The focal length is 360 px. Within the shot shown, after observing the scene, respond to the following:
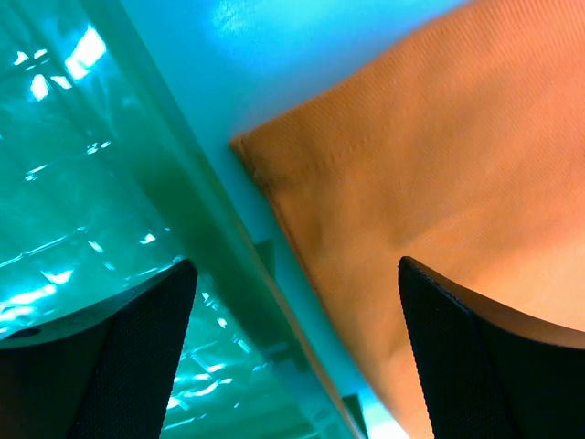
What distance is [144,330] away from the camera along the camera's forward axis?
0.10 m

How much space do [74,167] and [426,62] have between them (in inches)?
4.97

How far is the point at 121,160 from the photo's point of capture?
122 millimetres

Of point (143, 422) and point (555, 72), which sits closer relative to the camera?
point (143, 422)

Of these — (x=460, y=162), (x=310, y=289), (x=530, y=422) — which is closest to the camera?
(x=530, y=422)

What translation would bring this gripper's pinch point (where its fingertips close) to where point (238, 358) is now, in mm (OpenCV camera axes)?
(-30, 54, 39)

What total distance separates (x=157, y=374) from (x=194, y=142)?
76 millimetres

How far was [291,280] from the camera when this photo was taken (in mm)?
166

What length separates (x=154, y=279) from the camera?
0.12 m

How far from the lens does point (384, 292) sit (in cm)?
17.5

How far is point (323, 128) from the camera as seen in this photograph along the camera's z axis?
0.13 meters

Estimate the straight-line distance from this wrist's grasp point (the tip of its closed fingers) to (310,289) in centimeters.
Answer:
2.6

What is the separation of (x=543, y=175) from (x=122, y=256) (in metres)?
0.18

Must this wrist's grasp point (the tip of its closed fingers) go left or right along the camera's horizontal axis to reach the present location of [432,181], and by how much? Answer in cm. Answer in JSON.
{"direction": "right", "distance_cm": 5.7}

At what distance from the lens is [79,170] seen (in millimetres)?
124

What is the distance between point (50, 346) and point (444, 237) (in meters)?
0.15

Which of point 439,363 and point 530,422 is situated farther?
point 439,363

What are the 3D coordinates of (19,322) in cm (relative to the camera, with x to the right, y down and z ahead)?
(-12.4, 4.5, 15.8)

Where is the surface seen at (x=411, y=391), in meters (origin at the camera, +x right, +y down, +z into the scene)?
(0.073, 0.110, 0.228)

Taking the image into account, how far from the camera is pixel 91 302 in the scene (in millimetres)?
157

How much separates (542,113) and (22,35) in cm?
17.4

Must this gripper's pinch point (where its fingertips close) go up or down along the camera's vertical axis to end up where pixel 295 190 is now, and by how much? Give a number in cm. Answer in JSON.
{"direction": "up", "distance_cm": 3.0}

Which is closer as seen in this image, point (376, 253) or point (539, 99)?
point (539, 99)

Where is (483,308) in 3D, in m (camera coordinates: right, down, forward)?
(0.047, 0.022, 0.090)

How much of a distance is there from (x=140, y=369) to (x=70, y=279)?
0.246 feet

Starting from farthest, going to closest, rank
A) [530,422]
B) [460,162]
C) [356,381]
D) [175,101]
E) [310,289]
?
[356,381]
[310,289]
[460,162]
[175,101]
[530,422]

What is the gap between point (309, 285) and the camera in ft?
0.55
